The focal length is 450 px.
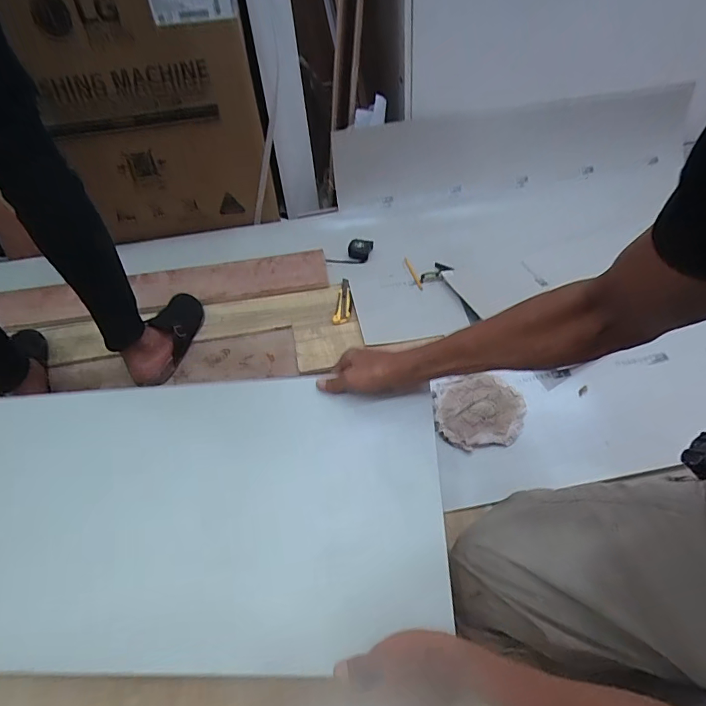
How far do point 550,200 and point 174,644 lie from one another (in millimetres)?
1604

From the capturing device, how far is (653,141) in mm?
1570

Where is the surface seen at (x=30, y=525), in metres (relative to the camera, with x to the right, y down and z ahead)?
(-0.430, 0.230, 0.598)

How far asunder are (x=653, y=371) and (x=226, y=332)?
3.042 feet

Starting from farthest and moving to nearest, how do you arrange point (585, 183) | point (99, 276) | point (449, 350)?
point (585, 183) → point (99, 276) → point (449, 350)

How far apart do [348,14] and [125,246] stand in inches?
36.87

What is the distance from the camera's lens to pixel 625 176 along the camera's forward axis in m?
1.569

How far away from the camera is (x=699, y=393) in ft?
2.865

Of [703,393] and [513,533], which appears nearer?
[513,533]

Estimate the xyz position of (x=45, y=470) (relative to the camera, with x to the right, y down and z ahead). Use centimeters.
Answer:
(-43.4, 16.5, 63.2)

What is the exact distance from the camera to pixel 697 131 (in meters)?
1.588

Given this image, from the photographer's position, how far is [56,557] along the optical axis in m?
0.584

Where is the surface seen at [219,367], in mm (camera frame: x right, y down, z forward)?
(-303, 32, 1019)

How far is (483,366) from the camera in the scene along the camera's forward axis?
1.790 feet

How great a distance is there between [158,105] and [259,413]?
0.890m

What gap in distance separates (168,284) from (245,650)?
949 millimetres

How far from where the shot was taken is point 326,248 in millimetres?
1282

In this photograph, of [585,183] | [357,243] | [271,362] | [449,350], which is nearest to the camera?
[449,350]

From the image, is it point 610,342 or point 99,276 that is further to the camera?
point 99,276

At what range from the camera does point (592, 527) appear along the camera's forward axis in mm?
532

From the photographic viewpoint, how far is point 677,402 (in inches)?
34.79

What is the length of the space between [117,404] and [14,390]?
420mm
